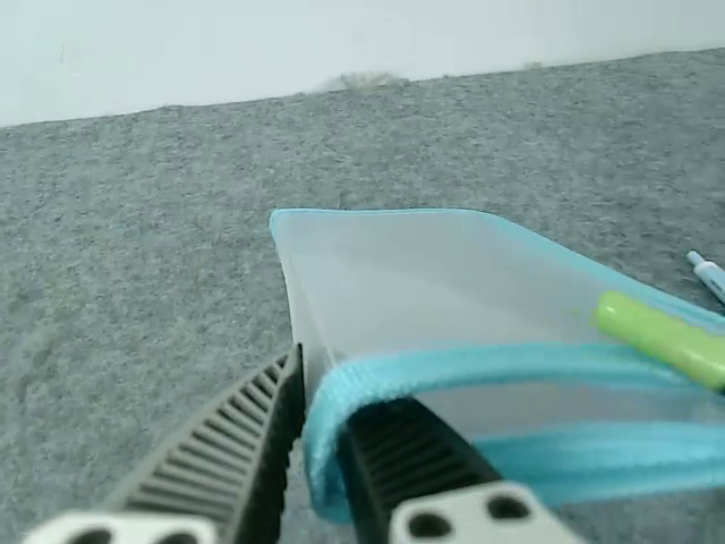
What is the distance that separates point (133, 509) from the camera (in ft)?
0.247

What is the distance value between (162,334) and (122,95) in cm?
25.4

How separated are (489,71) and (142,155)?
0.306 m

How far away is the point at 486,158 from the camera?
0.368m

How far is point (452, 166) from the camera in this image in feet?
1.192

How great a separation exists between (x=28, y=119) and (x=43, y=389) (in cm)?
27.9

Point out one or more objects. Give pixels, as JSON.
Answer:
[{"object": "pouch", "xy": [454, 283]}]

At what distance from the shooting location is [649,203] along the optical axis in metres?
0.326

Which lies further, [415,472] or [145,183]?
[145,183]

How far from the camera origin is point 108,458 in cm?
22.1

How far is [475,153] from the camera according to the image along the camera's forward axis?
37.3 centimetres

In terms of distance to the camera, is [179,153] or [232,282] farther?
[179,153]

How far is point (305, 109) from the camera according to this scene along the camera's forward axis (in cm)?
42.4

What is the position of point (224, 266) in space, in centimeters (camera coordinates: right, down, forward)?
(-8.0, -0.4, 30.1)

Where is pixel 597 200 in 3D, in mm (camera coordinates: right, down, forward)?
(152, -48, 331)

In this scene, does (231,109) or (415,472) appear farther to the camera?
(231,109)

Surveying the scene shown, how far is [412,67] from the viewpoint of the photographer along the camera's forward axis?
0.450m

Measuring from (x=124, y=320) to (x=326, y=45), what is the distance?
28.3 centimetres
